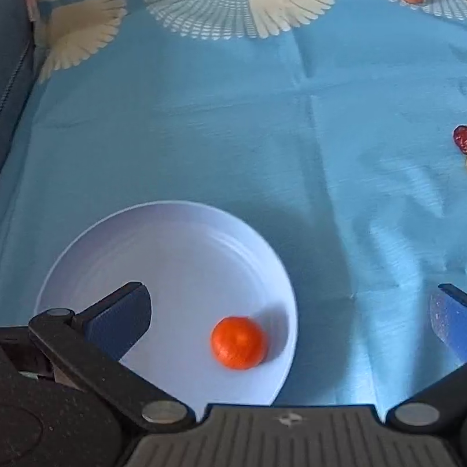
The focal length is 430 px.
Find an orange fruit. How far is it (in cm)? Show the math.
Location: (236, 341)
Edges: (210, 343), (267, 343)
Apparent span = 267 - 210 = 57 px
Real span ≈ 3.7 cm
Distance from the camera = focal length × real span / apparent span = 430 × 3.7 / 57 = 27.9 cm
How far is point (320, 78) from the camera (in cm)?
44.9
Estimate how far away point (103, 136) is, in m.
0.410
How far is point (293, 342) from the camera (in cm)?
26.6
